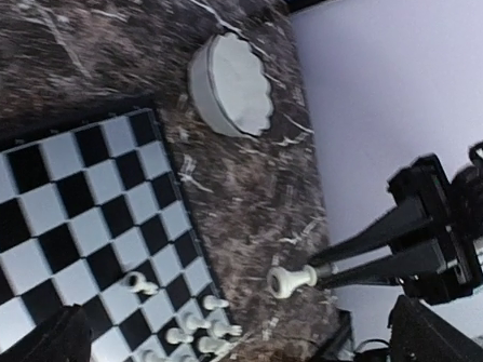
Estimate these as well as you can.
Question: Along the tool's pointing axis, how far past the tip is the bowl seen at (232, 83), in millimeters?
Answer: Approx. 396 mm.

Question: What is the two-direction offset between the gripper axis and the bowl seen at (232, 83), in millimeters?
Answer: Left 3 mm, then down 49 mm.

